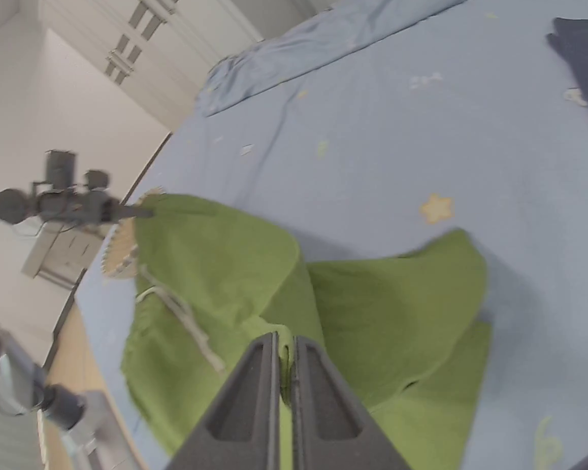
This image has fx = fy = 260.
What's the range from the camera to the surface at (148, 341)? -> roughly 37.1 cm
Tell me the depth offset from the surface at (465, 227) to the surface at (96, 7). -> roughly 82.5 cm
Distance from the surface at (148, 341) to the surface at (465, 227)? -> roughly 45.2 cm
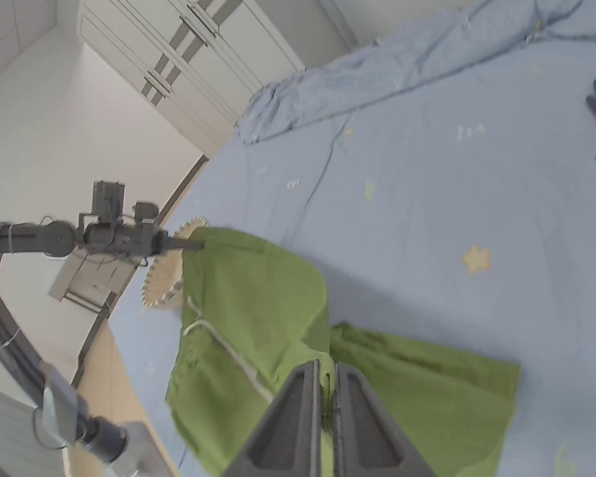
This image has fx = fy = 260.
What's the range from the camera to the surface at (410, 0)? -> roughly 103.7 cm
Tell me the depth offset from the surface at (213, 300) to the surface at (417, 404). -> roughly -21.3 cm
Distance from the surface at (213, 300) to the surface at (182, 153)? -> roughly 318.5 cm
